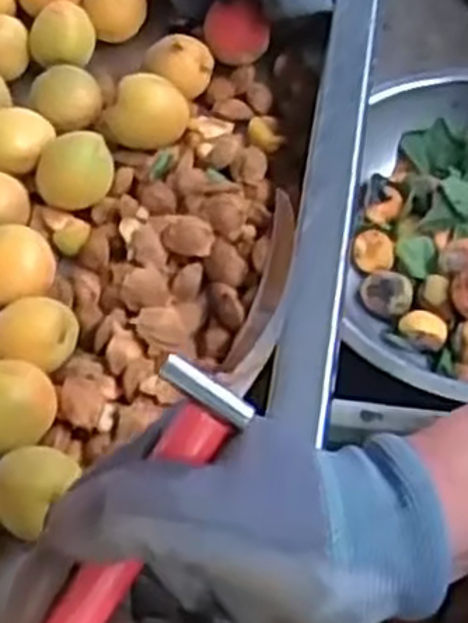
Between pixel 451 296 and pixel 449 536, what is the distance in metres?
0.604

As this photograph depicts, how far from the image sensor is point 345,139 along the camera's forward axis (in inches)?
20.58

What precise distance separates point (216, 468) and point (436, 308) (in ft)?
2.110

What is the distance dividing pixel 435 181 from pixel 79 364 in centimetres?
58.0

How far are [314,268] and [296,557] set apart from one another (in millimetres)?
186

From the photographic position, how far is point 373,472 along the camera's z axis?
0.340 m

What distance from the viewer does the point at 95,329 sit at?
1.707ft

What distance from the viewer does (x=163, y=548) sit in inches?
12.06

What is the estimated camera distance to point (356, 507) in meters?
0.331

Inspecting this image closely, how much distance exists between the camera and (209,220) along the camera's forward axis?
0.532m

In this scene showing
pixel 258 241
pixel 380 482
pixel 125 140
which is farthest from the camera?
pixel 125 140

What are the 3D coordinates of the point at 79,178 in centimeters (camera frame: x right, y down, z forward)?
(-8.9, -7.6, 55.7)

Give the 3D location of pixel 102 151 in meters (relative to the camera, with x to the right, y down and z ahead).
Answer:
(-0.075, -0.092, 0.555)

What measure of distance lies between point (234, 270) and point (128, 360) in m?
0.073

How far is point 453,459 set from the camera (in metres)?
0.347

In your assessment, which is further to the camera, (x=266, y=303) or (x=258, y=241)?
(x=258, y=241)

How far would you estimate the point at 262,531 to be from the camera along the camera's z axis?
0.309m

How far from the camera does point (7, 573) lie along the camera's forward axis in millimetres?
474

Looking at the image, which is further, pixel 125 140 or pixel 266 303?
pixel 125 140

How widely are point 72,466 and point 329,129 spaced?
8.57 inches

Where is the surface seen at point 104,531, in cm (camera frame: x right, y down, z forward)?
(-3.8, 6.4, 30.6)

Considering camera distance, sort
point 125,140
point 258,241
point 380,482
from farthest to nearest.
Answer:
point 125,140, point 258,241, point 380,482
